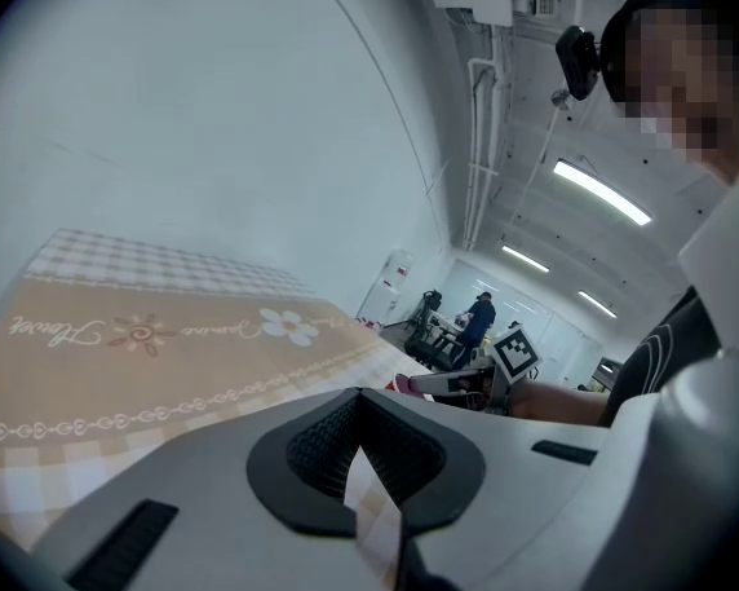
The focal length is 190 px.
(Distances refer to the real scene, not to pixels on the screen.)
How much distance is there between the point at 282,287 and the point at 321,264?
0.62 metres

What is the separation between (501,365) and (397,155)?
1.69 m

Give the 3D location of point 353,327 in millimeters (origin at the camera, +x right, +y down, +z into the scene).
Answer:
(-63, 128, 759)

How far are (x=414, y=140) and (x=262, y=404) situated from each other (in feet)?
6.62

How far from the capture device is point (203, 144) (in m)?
0.46

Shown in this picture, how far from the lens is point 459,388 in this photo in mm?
253

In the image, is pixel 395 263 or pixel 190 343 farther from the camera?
pixel 395 263

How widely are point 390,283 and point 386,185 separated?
1.05 meters

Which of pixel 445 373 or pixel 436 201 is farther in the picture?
pixel 436 201

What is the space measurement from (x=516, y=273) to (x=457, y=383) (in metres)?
5.39

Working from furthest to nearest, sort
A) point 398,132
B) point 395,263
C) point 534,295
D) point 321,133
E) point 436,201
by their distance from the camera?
point 534,295
point 436,201
point 395,263
point 398,132
point 321,133

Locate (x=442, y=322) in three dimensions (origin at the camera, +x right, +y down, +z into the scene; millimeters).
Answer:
(1296, 484, 3363)

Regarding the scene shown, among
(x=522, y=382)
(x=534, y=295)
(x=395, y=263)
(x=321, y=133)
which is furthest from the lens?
(x=534, y=295)

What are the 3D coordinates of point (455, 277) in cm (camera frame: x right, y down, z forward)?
(221.3, -45.8, 482.1)

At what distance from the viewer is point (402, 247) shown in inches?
93.06

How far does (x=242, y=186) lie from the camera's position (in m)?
0.67

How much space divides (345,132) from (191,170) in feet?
2.73

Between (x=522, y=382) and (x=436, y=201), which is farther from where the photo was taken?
(x=436, y=201)

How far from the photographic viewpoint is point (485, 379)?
247mm

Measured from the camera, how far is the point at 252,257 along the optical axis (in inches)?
34.70

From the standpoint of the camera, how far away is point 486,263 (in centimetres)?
454.9

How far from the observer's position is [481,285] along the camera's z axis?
4.57 m

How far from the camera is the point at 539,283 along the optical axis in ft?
13.28
